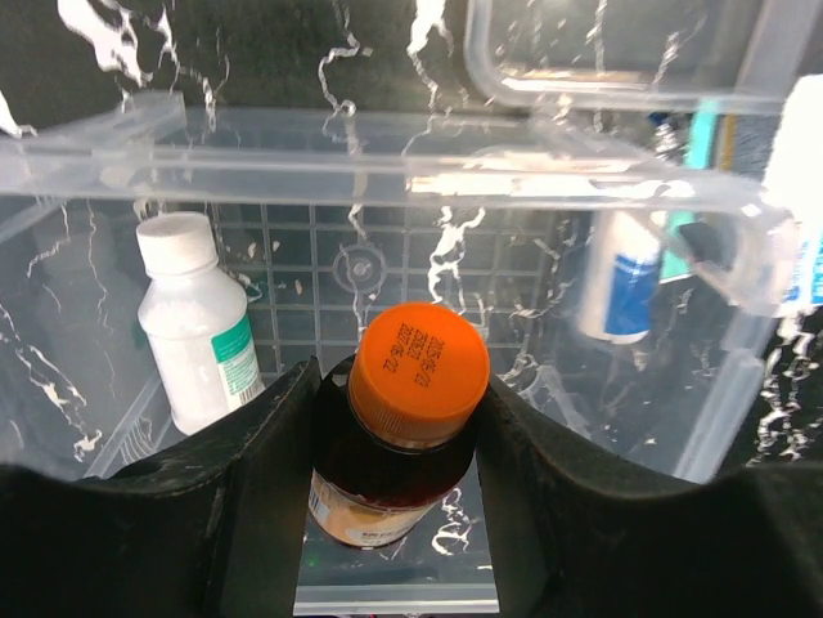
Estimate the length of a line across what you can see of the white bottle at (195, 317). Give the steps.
Actual span ≈ 4.4 cm
Edge pixels: (147, 334), (247, 300)
Span in the image = sqrt((247 - 147)^2 + (334 - 300)^2) = 106 px
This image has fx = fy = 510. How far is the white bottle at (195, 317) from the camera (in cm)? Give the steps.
Depth = focal length * actual span / span in the image = 510 * 4.4 / 106 = 21.2 cm
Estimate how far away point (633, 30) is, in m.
0.198
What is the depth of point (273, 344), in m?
0.267
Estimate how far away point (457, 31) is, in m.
0.197
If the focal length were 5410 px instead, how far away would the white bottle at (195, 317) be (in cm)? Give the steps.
Depth = focal length * actual span / span in the image = 5410 * 4.4 / 106 = 224.6 cm
